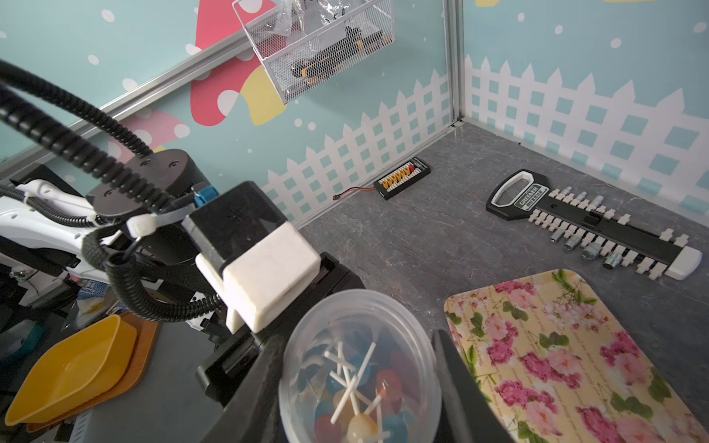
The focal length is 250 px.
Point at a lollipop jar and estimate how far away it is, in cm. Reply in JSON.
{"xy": [355, 311], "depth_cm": 9.4}
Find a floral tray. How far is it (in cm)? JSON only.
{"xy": [569, 382], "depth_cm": 33.0}
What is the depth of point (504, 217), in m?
0.513
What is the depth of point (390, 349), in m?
0.089
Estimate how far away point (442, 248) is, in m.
0.523
